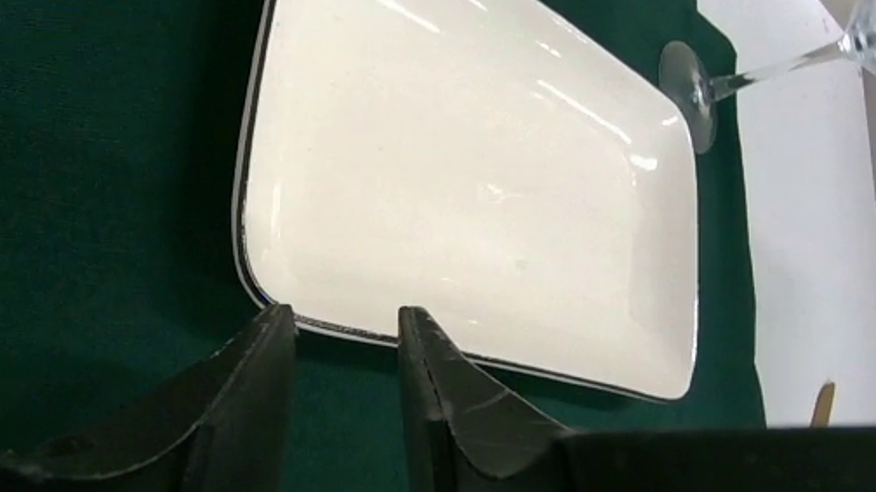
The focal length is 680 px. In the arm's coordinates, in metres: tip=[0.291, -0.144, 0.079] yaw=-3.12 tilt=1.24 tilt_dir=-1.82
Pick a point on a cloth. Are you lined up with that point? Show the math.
Cloth: at (26, 265)
Going straight down, the gripper lands at: (225, 346)
Offset right in the image: about -0.056 m
Offset up in the image: about 0.016 m
Image right, in the arm's axes = (cos(yaw), sin(yaw)) = (cos(-3.12), sin(-3.12)) = (-1.000, -0.022)
Image up, in the arm's axes = (-sin(yaw), cos(yaw)) = (0.022, -1.000)
Move = offset right * image right + offset up * image up = -0.056 * (-1.000, -0.022) + 0.016 * (0.022, -1.000) = (0.056, -0.015) m
New position = tip + move = (0.291, -0.144) + (0.056, -0.015) = (0.347, -0.159) m
Length of the move = sqrt(0.056^2 + (-0.015)^2) = 0.058 m
Lined up (within 0.02 m)? 0.058 >= 0.02, so no
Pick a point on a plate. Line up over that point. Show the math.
Plate: at (449, 155)
Going straight down, the gripper lands at: (225, 346)
Offset right in the image: about 0.088 m
Offset up in the image: about 0.080 m
Image right, in the arm's axes = (cos(yaw), sin(yaw)) = (cos(-3.12), sin(-3.12)) = (-1.000, -0.022)
Image up, in the arm's axes = (-sin(yaw), cos(yaw)) = (0.022, -1.000)
Move = offset right * image right + offset up * image up = 0.088 * (-1.000, -0.022) + 0.080 * (0.022, -1.000) = (-0.086, -0.082) m
New position = tip + move = (0.291, -0.144) + (-0.086, -0.082) = (0.205, -0.226) m
Length of the move = sqrt((-0.086)^2 + (-0.082)^2) = 0.119 m
Lined up before the move (within 0.02 m)? 0.119 >= 0.02, so no
